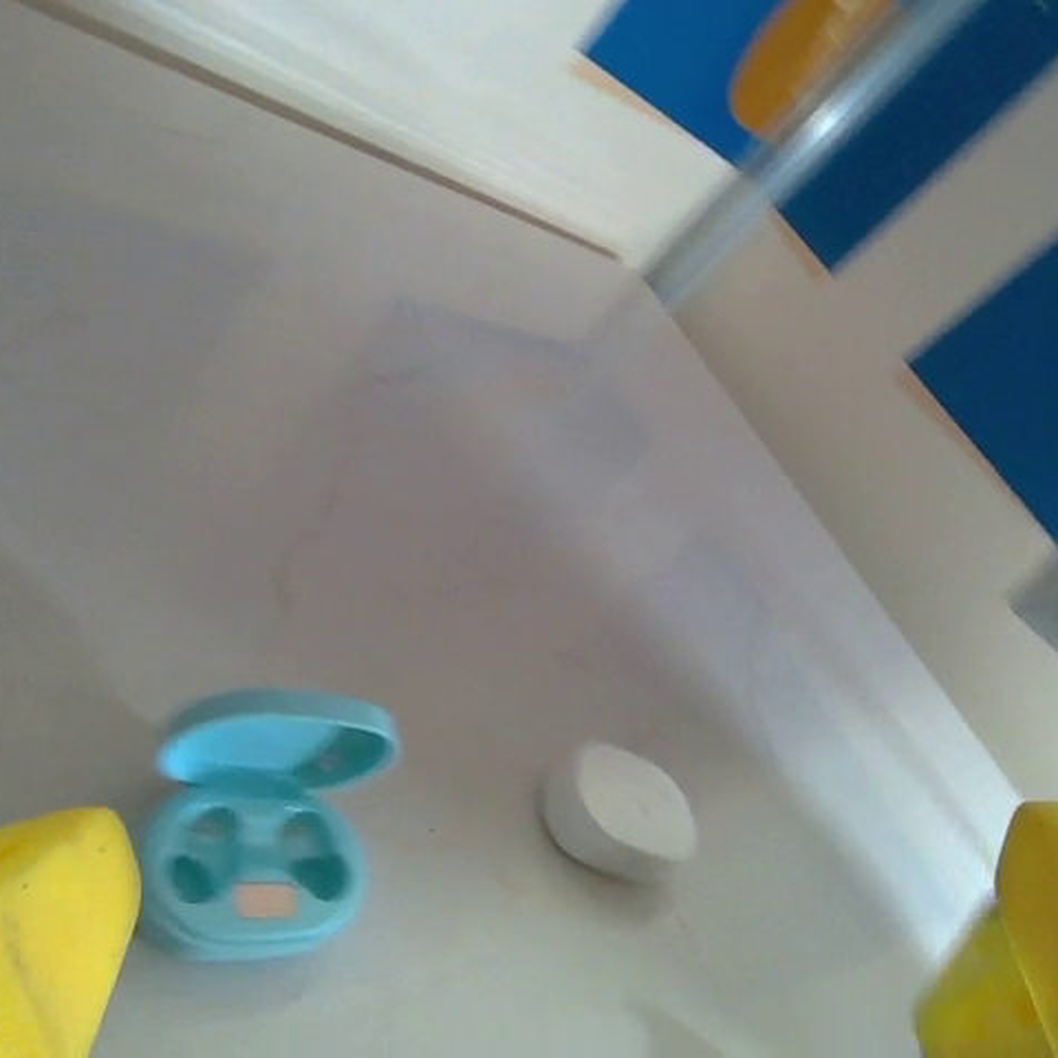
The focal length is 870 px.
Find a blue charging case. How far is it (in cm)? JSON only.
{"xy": [252, 869], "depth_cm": 21.1}
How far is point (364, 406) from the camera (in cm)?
40.2
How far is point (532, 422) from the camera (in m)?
0.506
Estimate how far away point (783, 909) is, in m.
0.372
